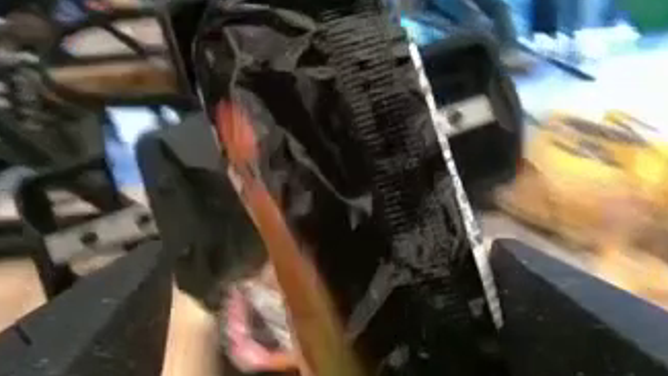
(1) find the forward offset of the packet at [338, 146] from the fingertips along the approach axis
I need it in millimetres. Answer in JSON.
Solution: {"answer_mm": 11}
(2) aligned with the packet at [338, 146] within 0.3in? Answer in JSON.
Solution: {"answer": false}
